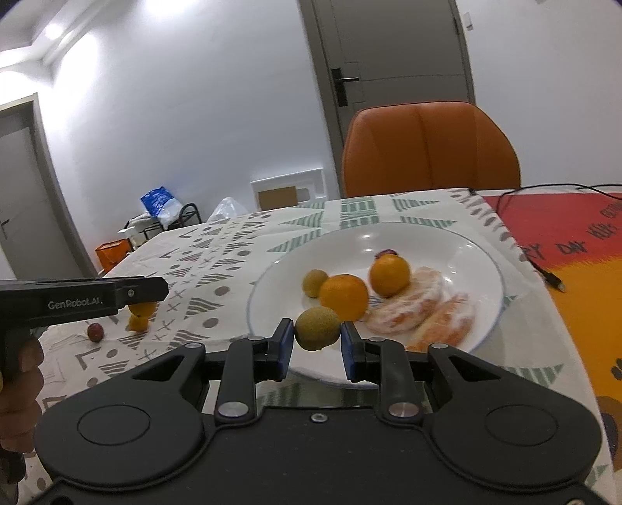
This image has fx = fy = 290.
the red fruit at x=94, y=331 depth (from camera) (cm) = 28
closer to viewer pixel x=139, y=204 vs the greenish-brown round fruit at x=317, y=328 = greenish-brown round fruit at x=317, y=328
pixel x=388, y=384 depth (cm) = 7
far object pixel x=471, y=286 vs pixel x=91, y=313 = pixel x=471, y=286
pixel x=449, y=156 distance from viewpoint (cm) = 68
